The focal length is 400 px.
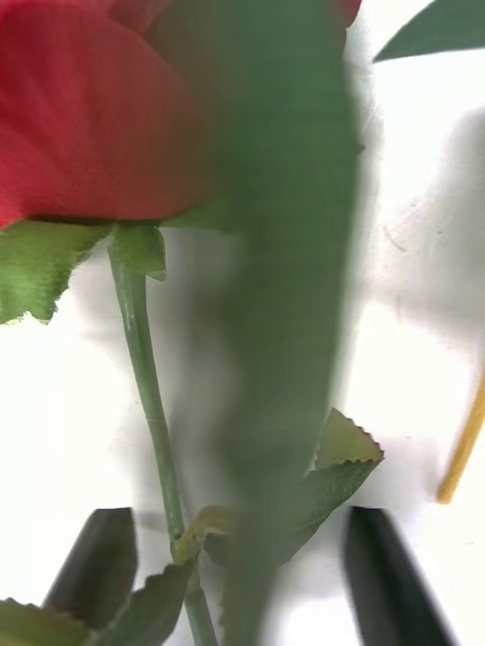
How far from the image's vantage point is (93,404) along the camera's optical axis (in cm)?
11.3

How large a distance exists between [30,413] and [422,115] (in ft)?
0.439

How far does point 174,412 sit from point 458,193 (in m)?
0.092

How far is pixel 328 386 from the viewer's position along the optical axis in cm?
10.0

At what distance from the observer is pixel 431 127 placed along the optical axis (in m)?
0.098

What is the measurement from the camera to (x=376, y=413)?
10.2 centimetres

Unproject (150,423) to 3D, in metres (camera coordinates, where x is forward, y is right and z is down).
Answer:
(0.108, -0.025, 0.028)

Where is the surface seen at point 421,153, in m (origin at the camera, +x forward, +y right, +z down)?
(0.098, 0.045, -0.042)

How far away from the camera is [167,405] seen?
10.7 centimetres

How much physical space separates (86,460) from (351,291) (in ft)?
0.288

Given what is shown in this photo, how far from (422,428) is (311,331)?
3.8cm

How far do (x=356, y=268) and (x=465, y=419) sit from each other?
0.047 meters

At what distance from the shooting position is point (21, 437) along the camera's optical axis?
0.116 metres

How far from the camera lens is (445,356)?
0.099 m

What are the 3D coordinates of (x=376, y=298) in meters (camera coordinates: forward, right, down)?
(0.101, 0.035, -0.006)

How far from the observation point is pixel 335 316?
0.329ft

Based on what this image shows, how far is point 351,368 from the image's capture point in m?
0.101

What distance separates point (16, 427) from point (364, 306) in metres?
0.105
